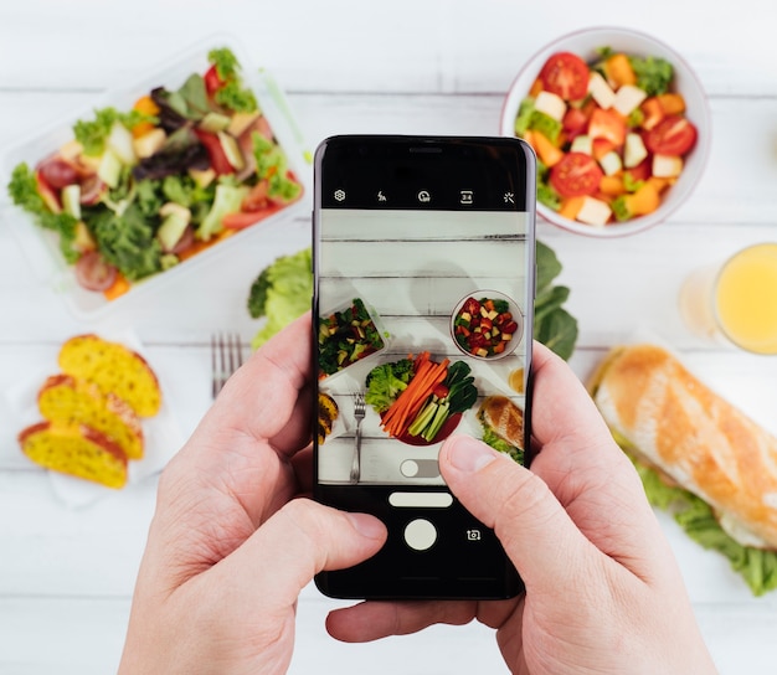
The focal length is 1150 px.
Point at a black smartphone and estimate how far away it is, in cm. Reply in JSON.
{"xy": [421, 348], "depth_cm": 37.1}
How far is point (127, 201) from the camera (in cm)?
47.4
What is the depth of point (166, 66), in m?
0.483
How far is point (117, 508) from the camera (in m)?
0.494
